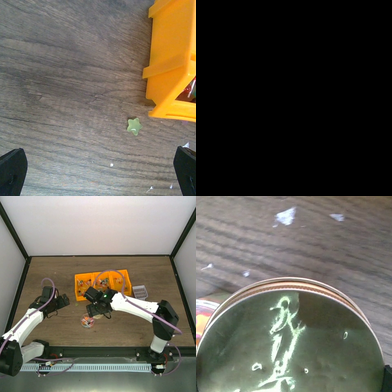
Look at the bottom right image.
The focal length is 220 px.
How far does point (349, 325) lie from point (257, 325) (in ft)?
0.118

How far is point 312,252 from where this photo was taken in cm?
18.6

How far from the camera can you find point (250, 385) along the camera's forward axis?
89 millimetres

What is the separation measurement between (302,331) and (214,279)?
5.33 inches

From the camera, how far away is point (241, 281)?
0.633 ft

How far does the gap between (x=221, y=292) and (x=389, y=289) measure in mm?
147

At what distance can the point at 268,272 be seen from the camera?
0.191 m

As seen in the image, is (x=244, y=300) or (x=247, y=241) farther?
(x=247, y=241)

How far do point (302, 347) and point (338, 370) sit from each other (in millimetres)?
18

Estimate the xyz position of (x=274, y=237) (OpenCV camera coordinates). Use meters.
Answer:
(-0.017, -0.048, 0.187)

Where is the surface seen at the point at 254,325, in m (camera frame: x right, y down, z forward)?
(-0.016, 0.012, 0.084)

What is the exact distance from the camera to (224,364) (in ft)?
0.285

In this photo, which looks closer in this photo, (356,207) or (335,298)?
(335,298)

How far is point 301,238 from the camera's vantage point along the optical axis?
18.6 cm

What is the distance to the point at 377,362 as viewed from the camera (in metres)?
0.089

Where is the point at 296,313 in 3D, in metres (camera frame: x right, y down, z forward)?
(0.001, 0.007, 0.084)

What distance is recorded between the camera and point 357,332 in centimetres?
8.6

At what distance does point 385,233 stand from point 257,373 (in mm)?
153

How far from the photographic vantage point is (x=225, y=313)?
0.083 meters

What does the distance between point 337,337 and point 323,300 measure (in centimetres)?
1.6

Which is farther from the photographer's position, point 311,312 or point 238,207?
point 238,207
